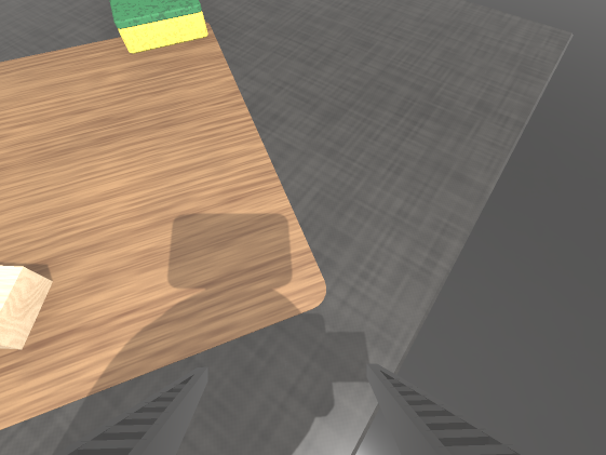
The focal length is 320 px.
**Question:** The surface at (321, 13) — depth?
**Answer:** approx. 12.7 inches

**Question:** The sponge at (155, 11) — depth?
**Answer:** approx. 10.6 inches

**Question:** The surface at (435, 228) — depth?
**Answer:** approx. 7.8 inches

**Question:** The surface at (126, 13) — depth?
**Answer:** approx. 10.6 inches

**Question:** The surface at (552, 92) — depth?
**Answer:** approx. 50.7 inches

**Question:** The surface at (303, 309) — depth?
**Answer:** approx. 6.7 inches

